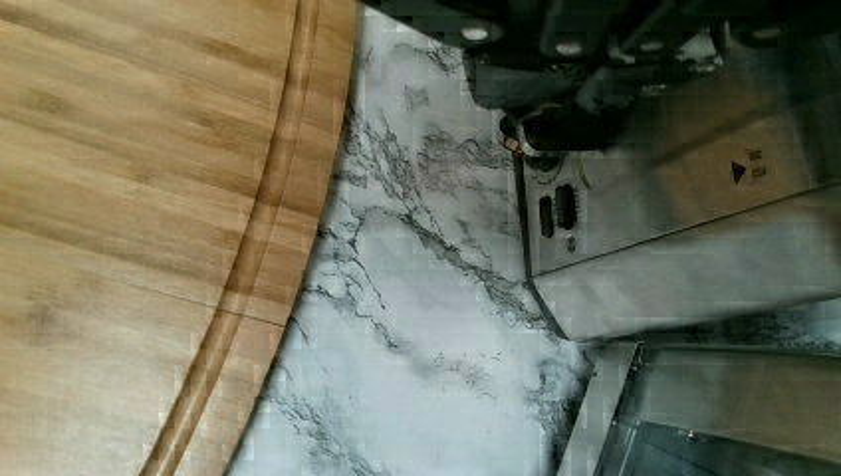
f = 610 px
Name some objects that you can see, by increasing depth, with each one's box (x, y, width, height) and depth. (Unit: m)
- silver metal appliance: [518, 34, 323, 305], 0.154 m
- round wooden cutting board: [0, 0, 357, 476], 0.232 m

